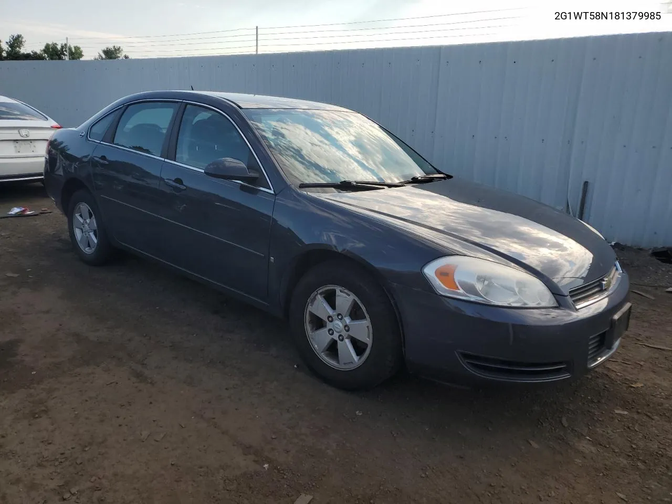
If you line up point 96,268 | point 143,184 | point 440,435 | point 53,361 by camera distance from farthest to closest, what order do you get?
point 96,268
point 143,184
point 53,361
point 440,435

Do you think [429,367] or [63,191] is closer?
[429,367]

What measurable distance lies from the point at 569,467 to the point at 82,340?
313 centimetres

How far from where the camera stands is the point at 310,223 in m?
3.13

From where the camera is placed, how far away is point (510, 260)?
9.04 ft

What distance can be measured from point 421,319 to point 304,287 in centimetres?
80

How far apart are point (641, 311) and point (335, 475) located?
11.3 feet

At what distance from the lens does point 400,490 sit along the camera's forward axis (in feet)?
7.86

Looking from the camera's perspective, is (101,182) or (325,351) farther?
(101,182)

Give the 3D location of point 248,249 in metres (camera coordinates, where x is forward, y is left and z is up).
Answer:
(3.49, 0.58, 0.02)

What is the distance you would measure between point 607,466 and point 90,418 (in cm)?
266

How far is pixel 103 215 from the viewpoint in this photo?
15.6 feet

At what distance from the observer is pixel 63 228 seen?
6.61 meters

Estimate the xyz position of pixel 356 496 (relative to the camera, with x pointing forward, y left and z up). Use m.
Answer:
(2.34, -0.09, -1.09)

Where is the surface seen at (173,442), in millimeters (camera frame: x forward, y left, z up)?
(2639, 814, -956)

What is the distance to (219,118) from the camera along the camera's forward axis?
3.83 m

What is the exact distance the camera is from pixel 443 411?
3025 millimetres

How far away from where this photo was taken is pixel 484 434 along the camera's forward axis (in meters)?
2.84

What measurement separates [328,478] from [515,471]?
909 millimetres

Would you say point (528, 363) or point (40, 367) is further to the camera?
point (40, 367)

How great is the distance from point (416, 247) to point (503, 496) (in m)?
1.24

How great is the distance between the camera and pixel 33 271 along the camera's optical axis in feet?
16.4

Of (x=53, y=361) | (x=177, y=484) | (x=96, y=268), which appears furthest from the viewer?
(x=96, y=268)
